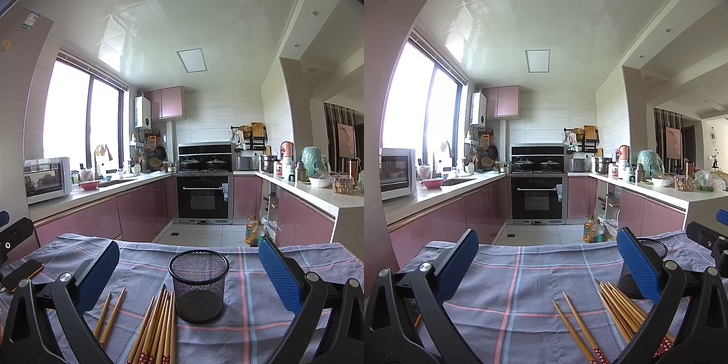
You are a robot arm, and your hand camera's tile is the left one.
Operator: Estimate the distance between the camera and the cluttered counter seen at (336, 201). Measure in feet.
Robot: 1.6 ft
Operator: Is the oven seen at (203, 198) nearer to the point the photo was taken from than the checked cloth seen at (257, 280)? (yes/no)
Robot: No
Operator: Measure how far the cluttered counter seen at (336, 201) and the oven seen at (203, 198) are from each other. Measure in feet.
Robot: 6.6 ft
